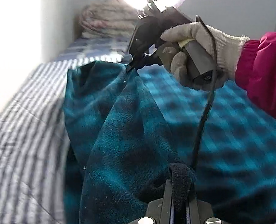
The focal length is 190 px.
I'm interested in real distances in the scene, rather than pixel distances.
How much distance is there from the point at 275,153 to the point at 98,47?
98.6 centimetres

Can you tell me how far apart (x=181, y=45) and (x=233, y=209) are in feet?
0.737

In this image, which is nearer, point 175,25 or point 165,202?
point 165,202

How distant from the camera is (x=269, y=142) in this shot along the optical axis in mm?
296

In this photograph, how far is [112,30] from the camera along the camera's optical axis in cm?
127.0

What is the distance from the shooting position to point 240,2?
1.595 meters

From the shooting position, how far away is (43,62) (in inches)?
28.69

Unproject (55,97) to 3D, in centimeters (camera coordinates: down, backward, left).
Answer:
(-4.1, -44.5, 21.1)

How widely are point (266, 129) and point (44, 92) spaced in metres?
0.570

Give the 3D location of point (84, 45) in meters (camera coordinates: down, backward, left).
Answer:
(-0.413, -1.082, 0.344)

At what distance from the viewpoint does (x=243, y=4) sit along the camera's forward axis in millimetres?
1613

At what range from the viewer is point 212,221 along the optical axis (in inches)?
2.62

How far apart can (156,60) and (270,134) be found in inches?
10.97

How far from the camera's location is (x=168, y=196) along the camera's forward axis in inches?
3.61

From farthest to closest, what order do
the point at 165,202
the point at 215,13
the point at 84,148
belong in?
the point at 215,13 > the point at 84,148 > the point at 165,202

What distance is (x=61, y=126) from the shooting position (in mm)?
344

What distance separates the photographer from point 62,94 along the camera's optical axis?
17.92 inches

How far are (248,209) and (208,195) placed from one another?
0.188 ft

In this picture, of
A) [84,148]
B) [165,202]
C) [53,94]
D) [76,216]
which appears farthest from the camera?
[53,94]

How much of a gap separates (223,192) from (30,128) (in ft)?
1.208

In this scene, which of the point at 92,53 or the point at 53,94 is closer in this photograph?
the point at 53,94

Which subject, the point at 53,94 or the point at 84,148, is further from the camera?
the point at 53,94

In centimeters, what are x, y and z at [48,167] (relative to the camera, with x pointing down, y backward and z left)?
(8.0, -26.2, 14.5)
